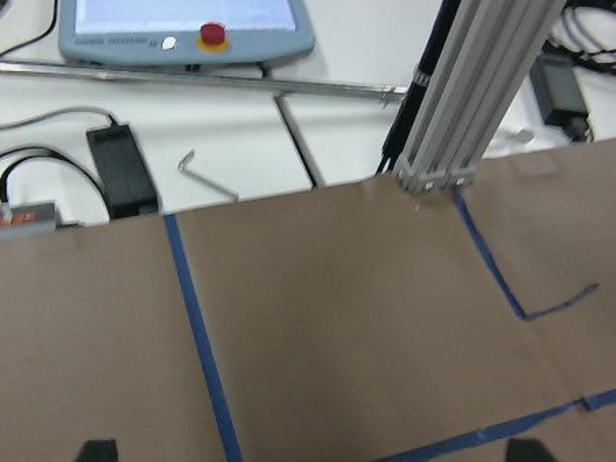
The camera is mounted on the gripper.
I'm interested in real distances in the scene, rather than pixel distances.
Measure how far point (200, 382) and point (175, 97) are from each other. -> approx 36.6cm
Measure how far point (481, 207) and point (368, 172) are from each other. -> approx 14.3cm
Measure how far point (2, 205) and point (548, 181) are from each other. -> approx 48.6cm
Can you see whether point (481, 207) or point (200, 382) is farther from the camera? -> The more distant is point (481, 207).
